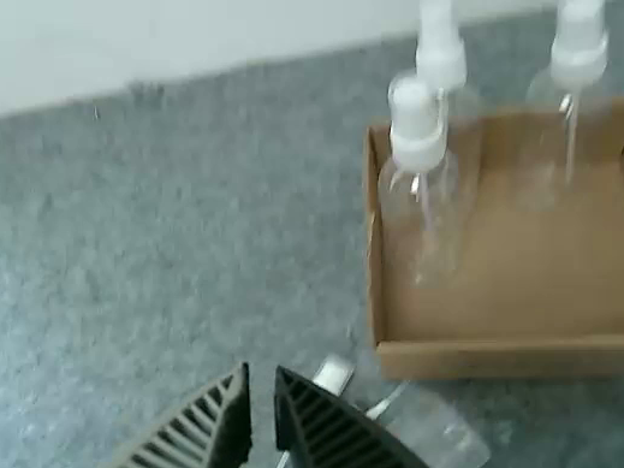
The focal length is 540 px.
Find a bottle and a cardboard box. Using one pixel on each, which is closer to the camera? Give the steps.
Bottle: at (420, 201), depth ~ 26.9 cm
Cardboard box: at (570, 289), depth ~ 31.4 cm
Depths: 26.9 < 31.4
Closer: bottle
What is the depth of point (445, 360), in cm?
27.3
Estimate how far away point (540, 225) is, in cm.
33.8
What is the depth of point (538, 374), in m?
0.288
